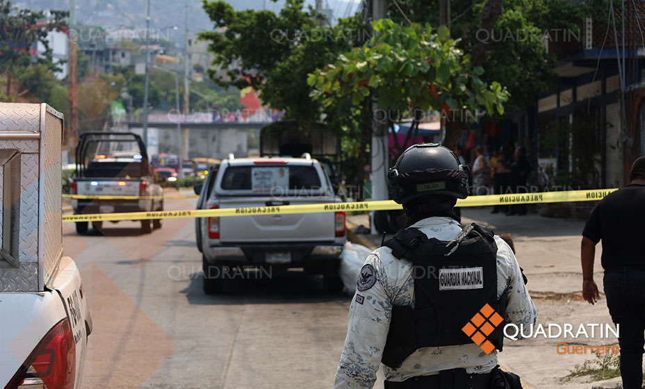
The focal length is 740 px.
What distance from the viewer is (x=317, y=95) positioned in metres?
11.4

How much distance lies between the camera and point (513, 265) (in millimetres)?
2689

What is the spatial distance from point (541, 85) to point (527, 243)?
17.0 feet

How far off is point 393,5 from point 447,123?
575 centimetres

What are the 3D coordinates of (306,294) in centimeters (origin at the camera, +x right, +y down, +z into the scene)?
(-22, 135, 1003)

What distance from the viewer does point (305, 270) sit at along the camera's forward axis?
32.6ft

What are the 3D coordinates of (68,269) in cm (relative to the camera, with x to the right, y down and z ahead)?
(-127, 37, 369)

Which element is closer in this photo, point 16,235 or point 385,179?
point 16,235

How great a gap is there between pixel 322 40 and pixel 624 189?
1539cm

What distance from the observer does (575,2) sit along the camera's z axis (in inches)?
611

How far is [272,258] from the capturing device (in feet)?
31.0

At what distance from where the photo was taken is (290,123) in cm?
2311

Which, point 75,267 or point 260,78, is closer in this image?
point 75,267

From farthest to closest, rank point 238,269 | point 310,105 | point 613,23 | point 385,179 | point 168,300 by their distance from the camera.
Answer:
point 310,105 > point 385,179 > point 238,269 > point 168,300 > point 613,23

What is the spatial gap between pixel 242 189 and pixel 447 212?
25.3 ft

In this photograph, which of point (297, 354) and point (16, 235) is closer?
point (16, 235)

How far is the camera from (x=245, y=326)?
7.87 metres

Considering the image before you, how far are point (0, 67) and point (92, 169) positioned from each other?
95.2ft

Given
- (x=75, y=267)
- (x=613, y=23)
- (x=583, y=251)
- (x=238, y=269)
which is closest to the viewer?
(x=75, y=267)

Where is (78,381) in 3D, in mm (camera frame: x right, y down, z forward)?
(-1111, 851, 3377)

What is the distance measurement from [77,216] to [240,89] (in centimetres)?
1350

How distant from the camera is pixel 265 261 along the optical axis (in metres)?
9.40

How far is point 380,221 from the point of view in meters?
13.9
